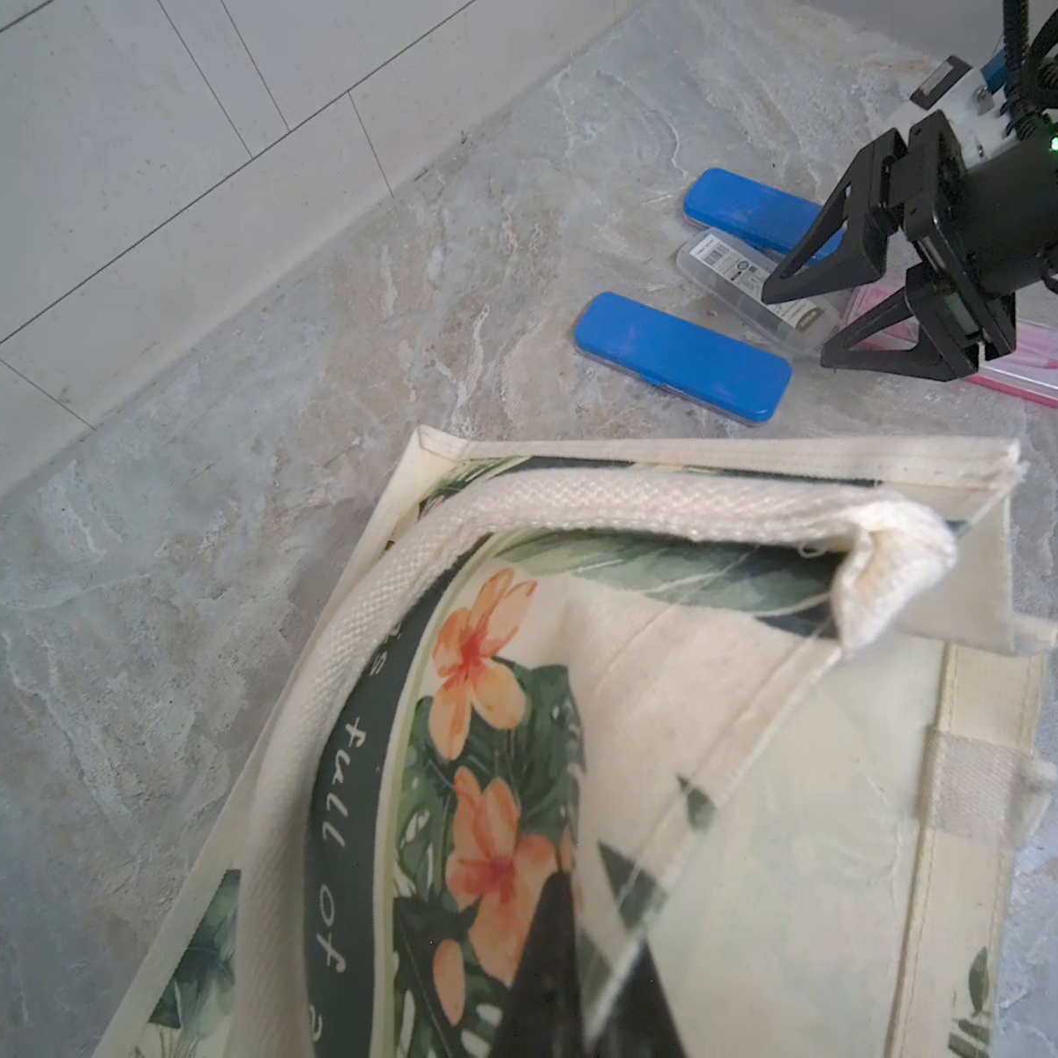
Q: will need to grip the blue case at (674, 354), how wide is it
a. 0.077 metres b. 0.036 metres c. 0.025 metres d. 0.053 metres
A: d
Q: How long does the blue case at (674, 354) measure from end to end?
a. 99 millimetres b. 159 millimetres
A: b
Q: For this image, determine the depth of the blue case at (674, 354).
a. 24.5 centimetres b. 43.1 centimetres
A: b
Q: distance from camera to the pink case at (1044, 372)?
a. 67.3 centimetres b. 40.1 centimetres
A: b
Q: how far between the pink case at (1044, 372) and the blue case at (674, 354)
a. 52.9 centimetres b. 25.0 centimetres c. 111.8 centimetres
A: b
